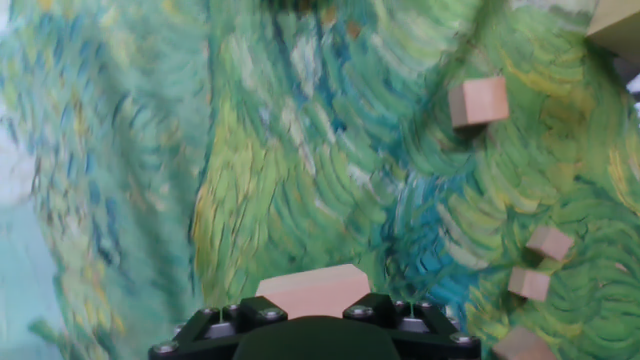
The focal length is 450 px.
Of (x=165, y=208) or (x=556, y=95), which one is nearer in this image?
(x=165, y=208)

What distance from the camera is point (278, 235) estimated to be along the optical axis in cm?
33.3

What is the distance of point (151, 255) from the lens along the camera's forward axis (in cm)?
32.2

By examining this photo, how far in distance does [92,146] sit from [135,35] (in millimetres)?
85

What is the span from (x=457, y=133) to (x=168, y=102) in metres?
0.218

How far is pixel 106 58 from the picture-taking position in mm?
322

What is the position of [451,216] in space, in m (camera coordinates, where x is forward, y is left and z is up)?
(0.348, -0.099, -0.031)

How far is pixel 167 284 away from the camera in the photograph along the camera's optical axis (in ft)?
1.058

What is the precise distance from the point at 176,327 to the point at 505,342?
243mm

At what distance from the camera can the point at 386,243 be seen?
0.342 meters

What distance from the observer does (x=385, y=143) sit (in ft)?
1.117

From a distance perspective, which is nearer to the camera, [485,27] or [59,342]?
[59,342]

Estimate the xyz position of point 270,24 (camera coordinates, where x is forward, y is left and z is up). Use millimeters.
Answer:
(336, 39, 112)

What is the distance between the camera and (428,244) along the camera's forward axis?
1.134ft

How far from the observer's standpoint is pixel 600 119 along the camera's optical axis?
1.189 ft

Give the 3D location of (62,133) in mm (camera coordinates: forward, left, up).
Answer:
(319, 183, 30)

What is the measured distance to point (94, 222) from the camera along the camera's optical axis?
320 millimetres

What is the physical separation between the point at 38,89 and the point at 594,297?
17.49 inches

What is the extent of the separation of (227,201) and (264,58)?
0.109 m
